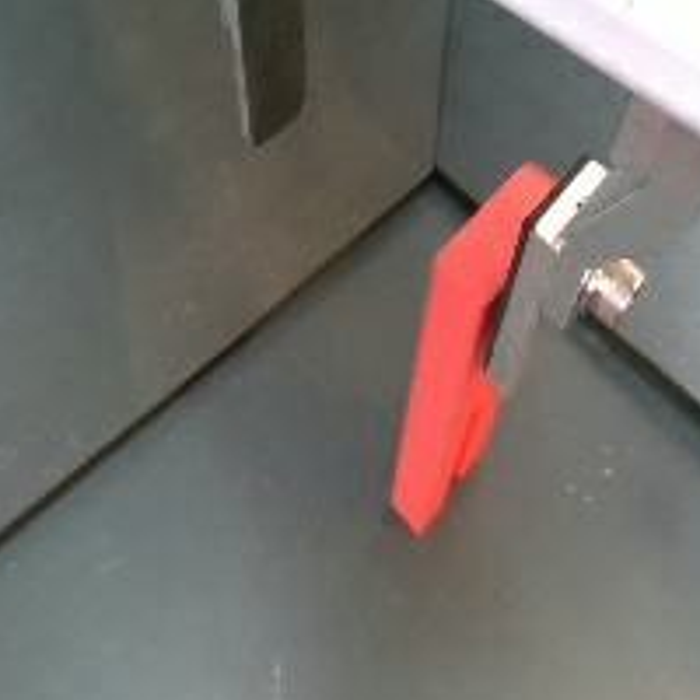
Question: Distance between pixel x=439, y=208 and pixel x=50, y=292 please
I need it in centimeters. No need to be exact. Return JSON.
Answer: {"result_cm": 18}

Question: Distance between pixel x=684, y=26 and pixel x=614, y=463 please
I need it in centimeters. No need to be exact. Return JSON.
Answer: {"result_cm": 18}

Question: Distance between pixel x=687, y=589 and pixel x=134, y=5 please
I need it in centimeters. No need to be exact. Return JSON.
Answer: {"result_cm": 26}

